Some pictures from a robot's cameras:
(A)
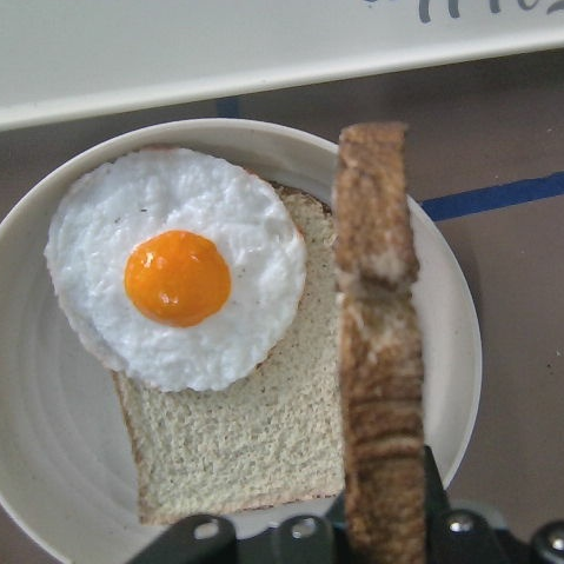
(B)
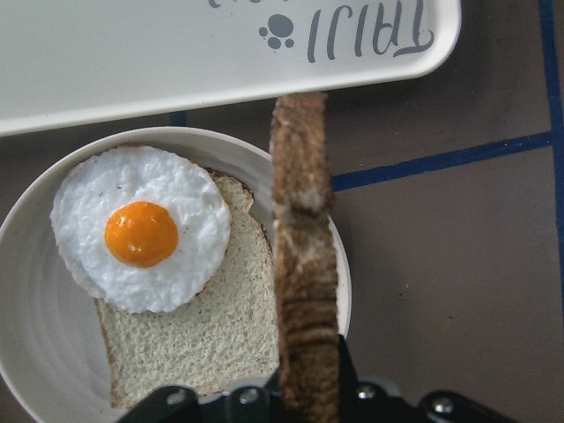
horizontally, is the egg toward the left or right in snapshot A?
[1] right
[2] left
[2] left
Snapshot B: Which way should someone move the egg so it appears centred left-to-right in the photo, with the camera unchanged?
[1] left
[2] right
[2] right
